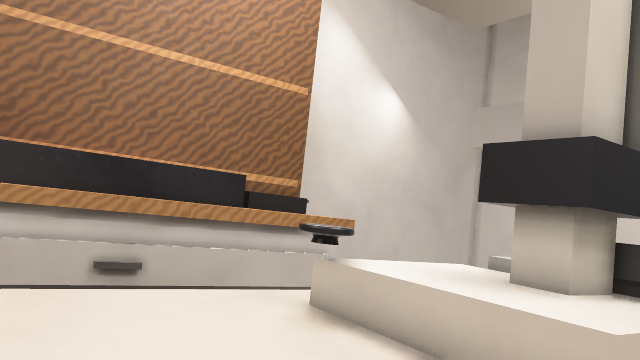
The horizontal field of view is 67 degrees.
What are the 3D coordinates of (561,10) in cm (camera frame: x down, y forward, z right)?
(-19.2, 54.4, 27.4)

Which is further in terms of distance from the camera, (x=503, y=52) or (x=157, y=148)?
(x=503, y=52)

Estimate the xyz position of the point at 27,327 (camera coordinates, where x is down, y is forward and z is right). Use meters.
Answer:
(0.118, 0.385, -0.235)

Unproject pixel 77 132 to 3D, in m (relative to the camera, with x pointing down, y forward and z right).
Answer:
(-0.168, 1.698, -0.859)

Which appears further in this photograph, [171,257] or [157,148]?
[157,148]

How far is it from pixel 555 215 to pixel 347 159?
2081 mm

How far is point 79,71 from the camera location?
66.96 inches

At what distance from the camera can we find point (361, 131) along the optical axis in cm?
264.4

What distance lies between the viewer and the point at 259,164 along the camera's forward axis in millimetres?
2092

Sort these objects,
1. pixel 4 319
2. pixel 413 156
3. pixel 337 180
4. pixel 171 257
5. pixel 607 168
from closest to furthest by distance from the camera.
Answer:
pixel 4 319
pixel 607 168
pixel 171 257
pixel 337 180
pixel 413 156

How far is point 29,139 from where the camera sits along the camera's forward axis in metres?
1.62

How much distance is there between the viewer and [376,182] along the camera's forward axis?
270.5cm

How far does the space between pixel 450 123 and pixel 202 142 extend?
5.613 feet

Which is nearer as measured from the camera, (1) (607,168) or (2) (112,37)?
(1) (607,168)

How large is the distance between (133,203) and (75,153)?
259mm

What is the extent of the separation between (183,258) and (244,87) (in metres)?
0.80

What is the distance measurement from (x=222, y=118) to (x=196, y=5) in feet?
1.51

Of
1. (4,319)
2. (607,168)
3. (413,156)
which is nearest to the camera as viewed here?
(4,319)

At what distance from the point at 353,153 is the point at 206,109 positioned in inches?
36.67

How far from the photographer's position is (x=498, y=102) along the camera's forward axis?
10.301ft

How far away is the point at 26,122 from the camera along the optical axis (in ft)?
5.29

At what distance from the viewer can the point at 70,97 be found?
1686 mm

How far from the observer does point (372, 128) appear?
105.77 inches
